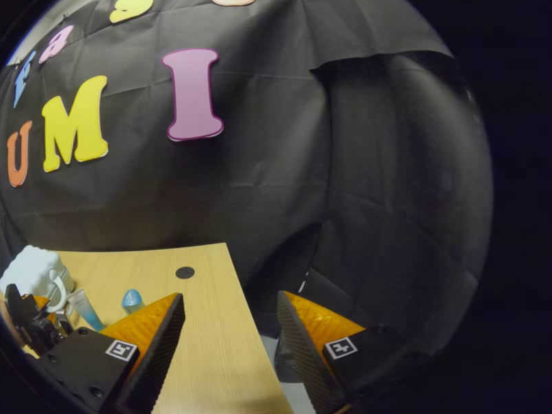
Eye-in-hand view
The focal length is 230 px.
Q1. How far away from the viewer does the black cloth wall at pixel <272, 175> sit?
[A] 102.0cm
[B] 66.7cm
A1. [B] 66.7cm

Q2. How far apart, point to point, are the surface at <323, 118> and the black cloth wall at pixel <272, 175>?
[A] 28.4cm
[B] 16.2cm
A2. [A] 28.4cm

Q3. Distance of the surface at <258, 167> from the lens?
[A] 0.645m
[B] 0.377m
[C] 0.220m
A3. [A] 0.645m

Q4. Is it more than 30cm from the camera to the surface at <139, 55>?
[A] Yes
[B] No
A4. [A] Yes

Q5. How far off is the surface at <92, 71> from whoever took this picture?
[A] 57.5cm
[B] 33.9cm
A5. [B] 33.9cm

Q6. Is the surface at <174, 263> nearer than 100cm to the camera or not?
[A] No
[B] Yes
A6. [B] Yes

